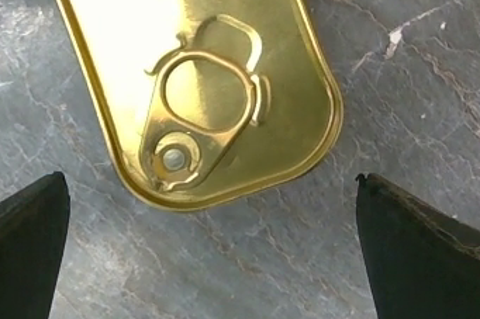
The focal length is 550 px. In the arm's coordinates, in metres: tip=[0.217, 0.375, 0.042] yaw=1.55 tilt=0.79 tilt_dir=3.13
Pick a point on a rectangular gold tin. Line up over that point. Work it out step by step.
Rectangular gold tin: pixel (168, 2)
Going straight down, the gripper lands at: (209, 191)
Gap right in the picture: about -0.010 m
Gap up in the picture: about 0.048 m
Picture right, in the arm's axes = (cos(yaw), sin(yaw)) = (cos(1.55), sin(1.55)) = (0.021, 1.000)
Picture up, in the arm's axes = (-sin(yaw), cos(yaw)) = (-1.000, 0.021)
Move = gap right * picture right + gap up * picture up = -0.010 * (0.021, 1.000) + 0.048 * (-1.000, 0.021) = (-0.048, -0.009) m
New position = tip + move = (0.217, 0.375) + (-0.048, -0.009) = (0.169, 0.366) m
Length of the move = sqrt((-0.048)^2 + (-0.009)^2) = 0.049 m
Already lined up (within 0.02 m)? 0.049 >= 0.02, so no
